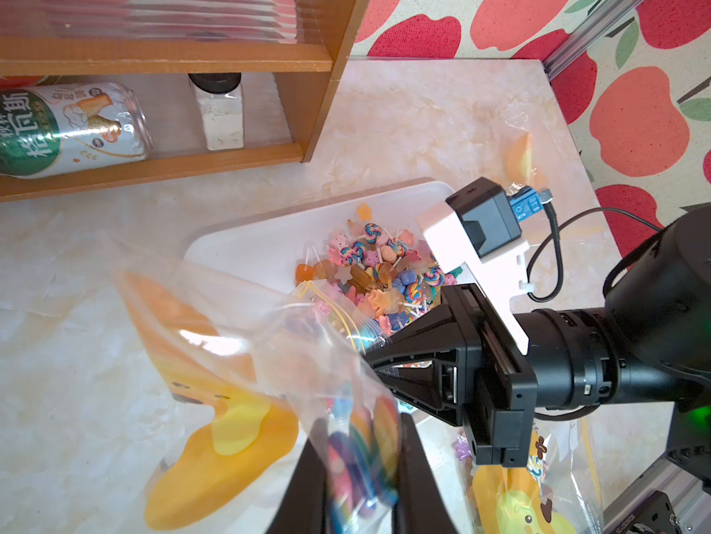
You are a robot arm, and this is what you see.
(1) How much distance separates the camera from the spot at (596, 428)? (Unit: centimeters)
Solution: 46.6 cm
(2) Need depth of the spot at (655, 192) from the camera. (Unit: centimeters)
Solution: 57.0 cm
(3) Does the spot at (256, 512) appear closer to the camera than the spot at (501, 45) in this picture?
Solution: yes
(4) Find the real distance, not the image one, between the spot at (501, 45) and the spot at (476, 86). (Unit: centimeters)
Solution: 12.2 cm
